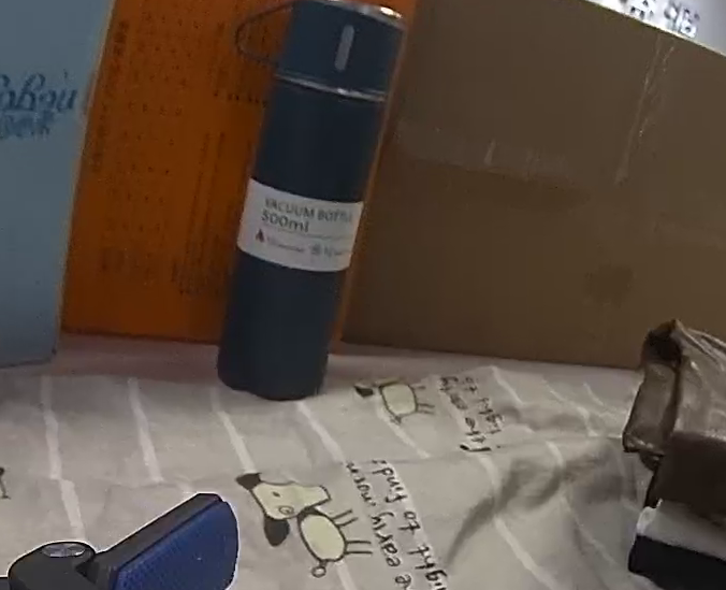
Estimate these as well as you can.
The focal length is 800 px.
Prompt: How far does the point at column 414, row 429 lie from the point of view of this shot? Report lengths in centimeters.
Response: Its depth is about 43.3 centimeters.

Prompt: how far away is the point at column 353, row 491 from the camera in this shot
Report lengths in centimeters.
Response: 33.2 centimeters, roughly.

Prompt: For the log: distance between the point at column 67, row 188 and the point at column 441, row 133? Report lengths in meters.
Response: 0.274 meters

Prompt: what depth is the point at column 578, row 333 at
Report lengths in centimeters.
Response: It's 66.7 centimeters away.

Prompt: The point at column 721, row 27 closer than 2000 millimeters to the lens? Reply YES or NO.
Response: NO

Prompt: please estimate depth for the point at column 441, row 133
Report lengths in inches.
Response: The camera is 22.6 inches from the point at column 441, row 133.

